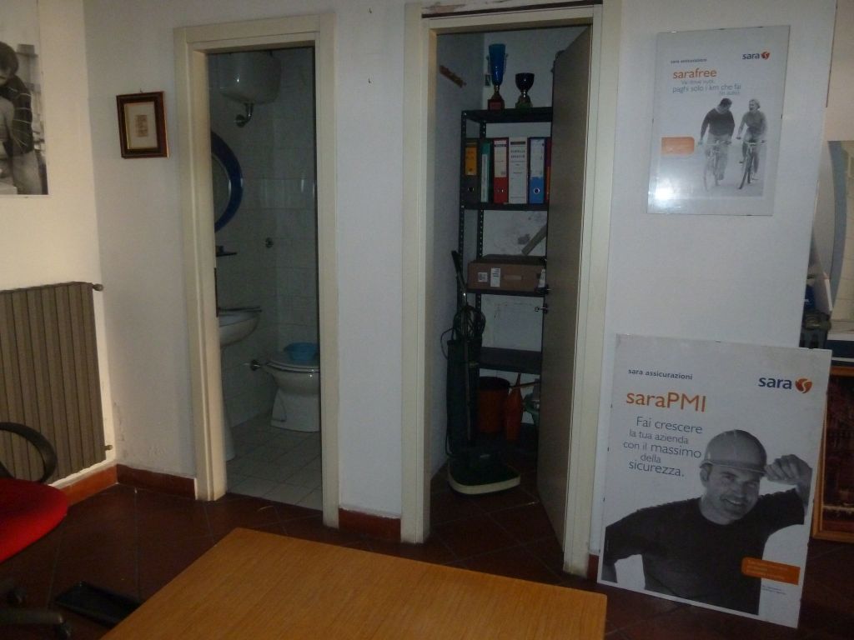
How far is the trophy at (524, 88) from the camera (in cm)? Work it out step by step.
Opposite edges: (524, 72), (524, 108)
True size ≈ 19.9 cm
Apparent size = 108 - 72 = 36 px
Focal length ≈ 620 px
Distance from the camera = focal length * true size / apparent size = 620 * 19.9 / 36 = 342.7 cm
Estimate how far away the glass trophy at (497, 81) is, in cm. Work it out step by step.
Opposite edges: (497, 43), (496, 110)
True size ≈ 37.4 cm
Apparent size = sqrt((497 - 496)^2 + (110 - 43)^2) = 67 px
Distance from the camera = focal length * true size / apparent size = 620 * 37.4 / 67 = 346.1 cm
